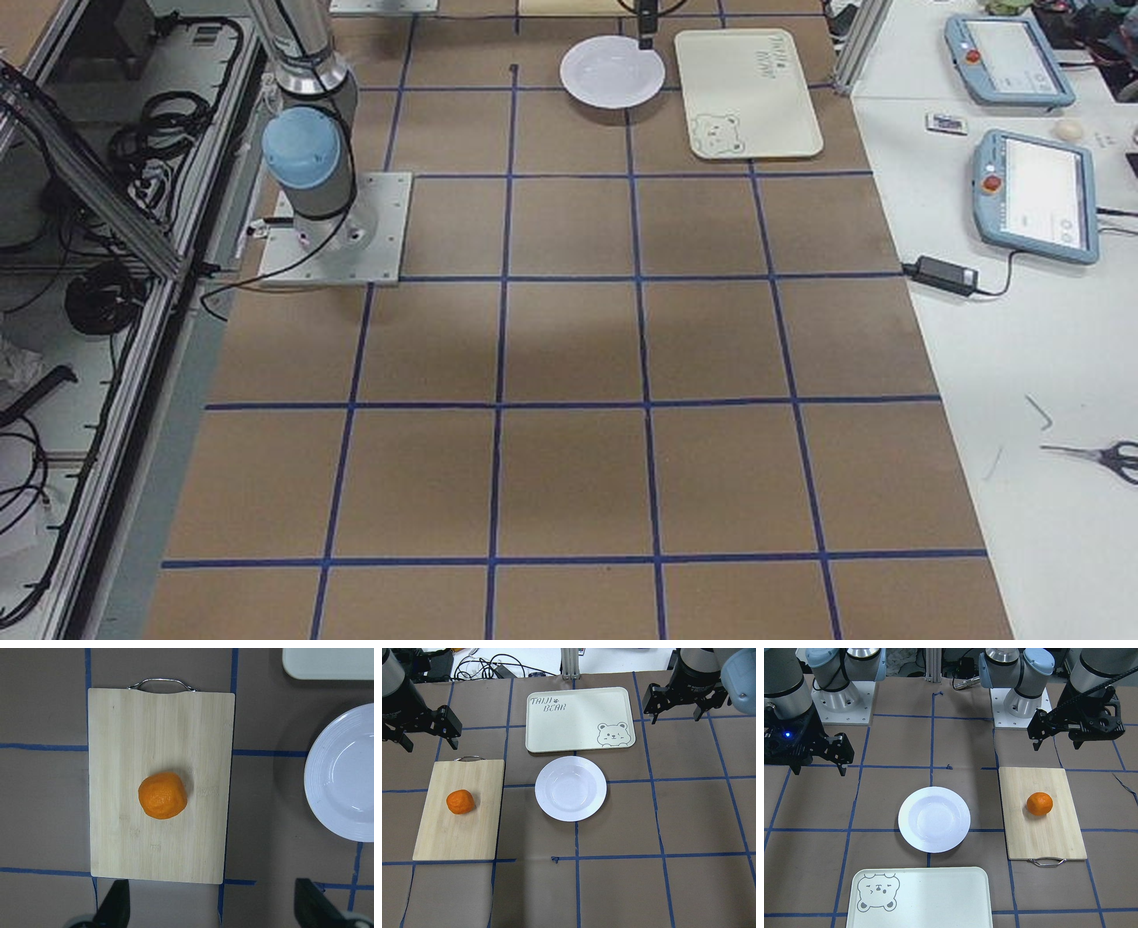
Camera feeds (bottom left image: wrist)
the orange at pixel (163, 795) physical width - 8 centimetres
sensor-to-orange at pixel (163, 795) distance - 40 centimetres
